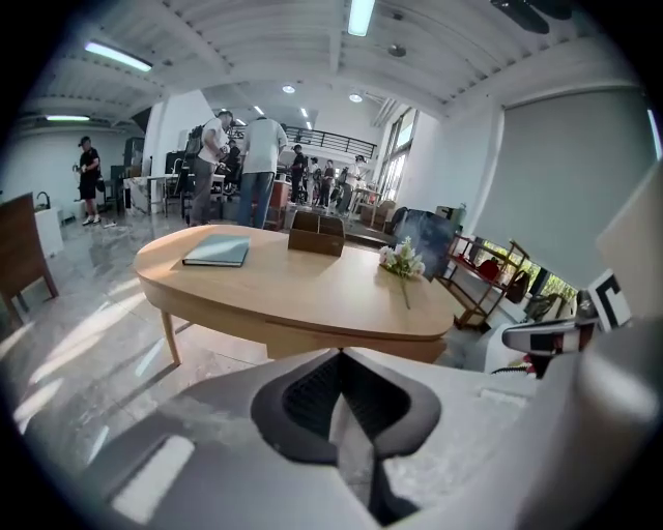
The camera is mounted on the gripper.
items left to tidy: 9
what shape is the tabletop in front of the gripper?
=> roughly oval with rounded ends
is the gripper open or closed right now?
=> the gripper looks closed, with its tips together.
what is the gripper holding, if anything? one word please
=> nothing
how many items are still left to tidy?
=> 9 items
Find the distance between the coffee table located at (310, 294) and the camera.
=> approximately 0.32 meters
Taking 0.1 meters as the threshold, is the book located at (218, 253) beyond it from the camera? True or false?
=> true
